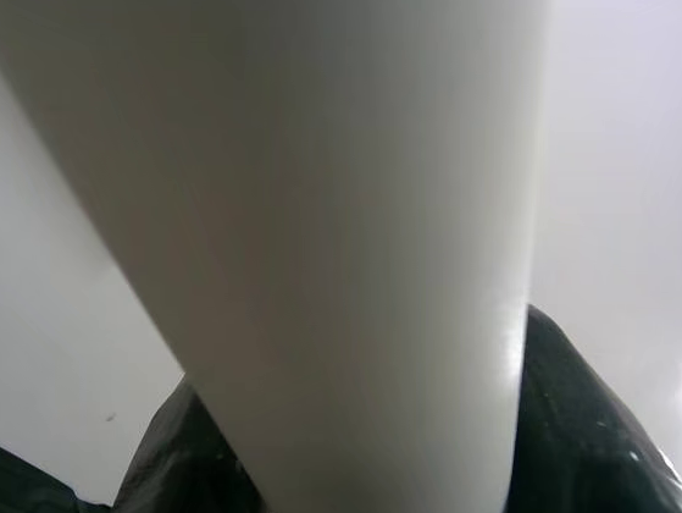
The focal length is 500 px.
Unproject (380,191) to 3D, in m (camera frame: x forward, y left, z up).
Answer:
(0.055, -0.004, 0.007)

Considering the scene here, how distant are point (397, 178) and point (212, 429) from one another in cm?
3.9

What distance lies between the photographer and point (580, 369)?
6.6 cm

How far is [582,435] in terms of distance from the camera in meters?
0.06

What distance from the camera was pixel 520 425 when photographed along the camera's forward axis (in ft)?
0.21

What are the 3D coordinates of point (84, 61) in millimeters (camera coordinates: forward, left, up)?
(46, 24, 18)

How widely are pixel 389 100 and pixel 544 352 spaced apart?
0.04 meters

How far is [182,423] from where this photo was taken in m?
0.07

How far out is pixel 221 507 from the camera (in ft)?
0.20

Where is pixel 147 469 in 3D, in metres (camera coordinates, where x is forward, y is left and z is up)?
(0.062, 0.025, -0.027)

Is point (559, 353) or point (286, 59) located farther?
point (559, 353)

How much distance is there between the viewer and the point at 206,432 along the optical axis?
6.4 cm

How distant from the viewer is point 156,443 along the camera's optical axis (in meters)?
0.07

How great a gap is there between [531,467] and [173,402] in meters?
0.05

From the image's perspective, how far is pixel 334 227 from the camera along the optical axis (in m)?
0.06

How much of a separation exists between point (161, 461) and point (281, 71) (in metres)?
0.05

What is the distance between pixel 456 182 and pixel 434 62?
0.045 ft

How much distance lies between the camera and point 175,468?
6.1cm

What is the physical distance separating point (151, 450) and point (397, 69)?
5.6 centimetres
